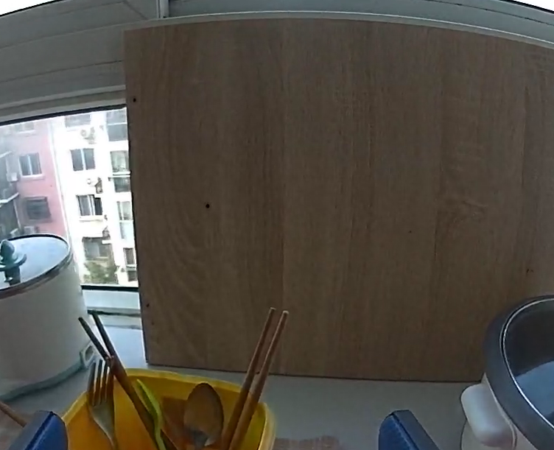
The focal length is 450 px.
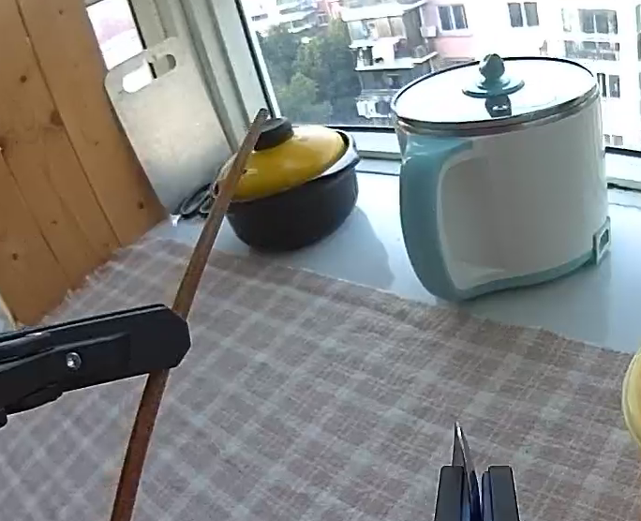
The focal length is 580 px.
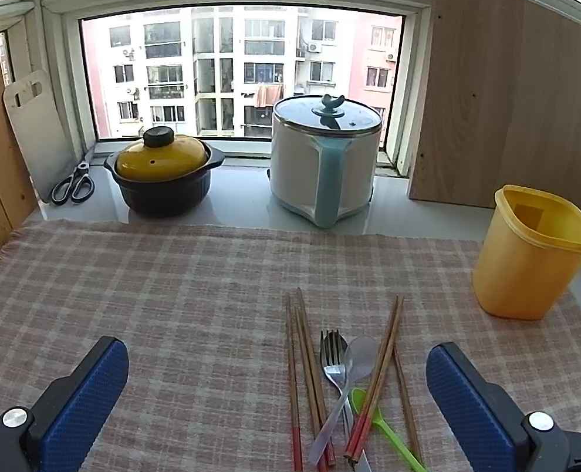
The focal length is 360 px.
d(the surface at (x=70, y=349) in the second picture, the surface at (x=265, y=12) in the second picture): 75.5 centimetres.
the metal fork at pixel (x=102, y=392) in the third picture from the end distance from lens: 30.9 centimetres.
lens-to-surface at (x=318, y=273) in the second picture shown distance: 57.5 centimetres.
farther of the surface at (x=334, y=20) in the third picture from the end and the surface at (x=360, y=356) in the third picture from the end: The surface at (x=360, y=356) in the third picture from the end.
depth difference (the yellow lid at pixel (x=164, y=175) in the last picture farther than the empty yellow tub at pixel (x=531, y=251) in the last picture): 15.9 centimetres.
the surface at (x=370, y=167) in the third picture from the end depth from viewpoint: 47.4 centimetres.
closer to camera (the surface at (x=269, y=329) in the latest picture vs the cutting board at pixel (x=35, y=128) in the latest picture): The surface at (x=269, y=329) in the latest picture.
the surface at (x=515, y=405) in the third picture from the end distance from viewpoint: 28.3 centimetres.
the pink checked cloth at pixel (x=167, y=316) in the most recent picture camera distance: 39.7 centimetres.
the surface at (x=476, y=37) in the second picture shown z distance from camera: 60.4 centimetres.
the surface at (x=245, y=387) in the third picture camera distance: 33.6 centimetres.
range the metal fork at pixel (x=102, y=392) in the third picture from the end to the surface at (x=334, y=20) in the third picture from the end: 41.7 centimetres.
